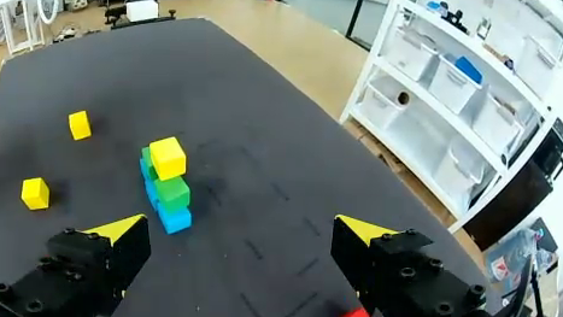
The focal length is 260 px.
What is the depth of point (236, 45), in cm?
67.8
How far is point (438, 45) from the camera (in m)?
1.273
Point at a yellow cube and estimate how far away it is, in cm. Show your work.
Position in the image: (168, 157)
Edges: (162, 140), (174, 176)
Apparent span = √((174 - 162)² + (176 - 140)²) = 38 px
Physical span ≈ 3.9 cm
Distance from the camera = focal length × physical span / apparent span = 260 × 3.9 / 38 = 26.7 cm
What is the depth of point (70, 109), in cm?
38.7
